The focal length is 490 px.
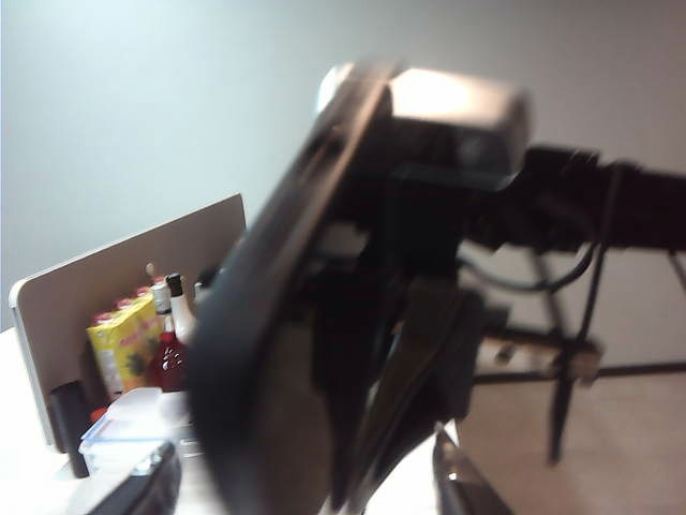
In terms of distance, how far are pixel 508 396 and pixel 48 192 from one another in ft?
7.82

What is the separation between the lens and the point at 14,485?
835mm

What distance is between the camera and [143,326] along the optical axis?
3.252 feet

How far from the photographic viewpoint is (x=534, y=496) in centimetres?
177.3

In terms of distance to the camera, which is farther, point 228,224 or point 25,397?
point 228,224

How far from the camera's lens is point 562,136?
2064 mm

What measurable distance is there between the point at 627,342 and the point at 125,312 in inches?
93.79

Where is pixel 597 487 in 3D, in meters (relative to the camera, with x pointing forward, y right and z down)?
(1.780, 0.894, 0.834)

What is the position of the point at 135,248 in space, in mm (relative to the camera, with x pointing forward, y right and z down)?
(1144, -507, -24)

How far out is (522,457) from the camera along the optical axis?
1.99m

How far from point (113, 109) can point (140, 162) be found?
23.8 centimetres

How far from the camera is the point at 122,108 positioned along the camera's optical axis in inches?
82.16

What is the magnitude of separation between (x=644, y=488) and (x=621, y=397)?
0.64 meters

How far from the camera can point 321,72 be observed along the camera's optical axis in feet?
6.63

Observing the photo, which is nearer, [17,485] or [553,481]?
[17,485]

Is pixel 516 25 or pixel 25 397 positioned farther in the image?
pixel 516 25

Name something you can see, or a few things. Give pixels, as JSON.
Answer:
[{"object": "phone", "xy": [268, 354]}]

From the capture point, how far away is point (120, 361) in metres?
0.92
